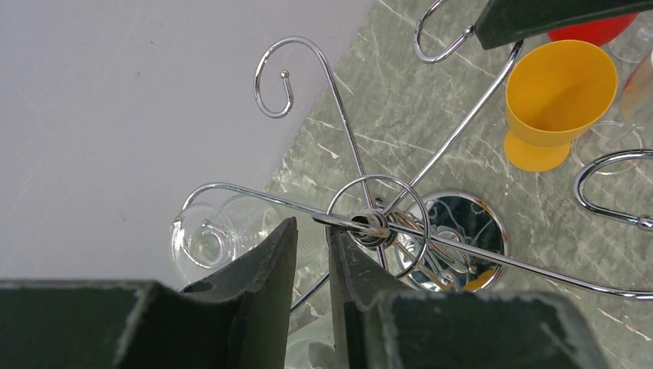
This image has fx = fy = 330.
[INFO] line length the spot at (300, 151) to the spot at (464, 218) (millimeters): 293
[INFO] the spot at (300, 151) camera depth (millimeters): 589
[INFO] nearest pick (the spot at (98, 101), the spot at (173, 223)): spot at (98, 101)
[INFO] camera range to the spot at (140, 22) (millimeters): 343
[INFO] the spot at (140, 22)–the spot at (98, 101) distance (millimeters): 94
